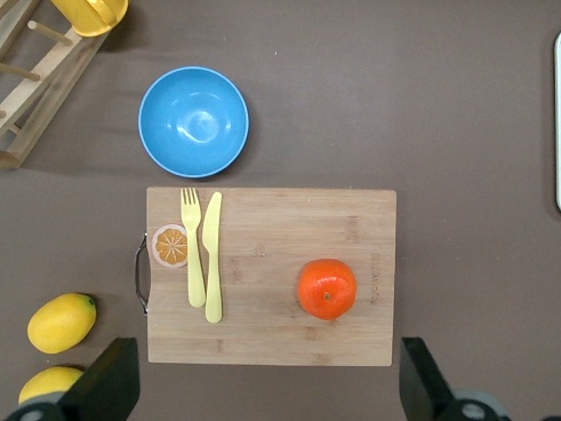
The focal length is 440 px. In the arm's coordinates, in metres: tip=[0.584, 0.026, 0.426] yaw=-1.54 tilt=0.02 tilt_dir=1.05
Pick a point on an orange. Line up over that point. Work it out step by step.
Orange: pixel (326, 286)
Going straight down, the gripper lands at: (295, 202)
Offset right in the picture ~ 0.036 m
Offset up in the picture ~ -0.094 m
Picture right, in the arm's axes = (cos(yaw), sin(yaw)) = (cos(-1.54), sin(-1.54)) = (0.031, -1.000)
Picture up, in the arm's axes = (-sin(yaw), cos(yaw)) = (1.000, 0.031)
Move = offset right * picture right + offset up * picture up = 0.036 * (0.031, -1.000) + (-0.094) * (1.000, 0.031) = (-0.093, -0.039) m
New position = tip + move = (0.584, 0.026) + (-0.093, -0.039) = (0.491, -0.013) m
Distance to move = sqrt((-0.093)**2 + (-0.039)**2) = 0.101 m
Lined up already (within 0.02 m)? 0.101 >= 0.02, so no
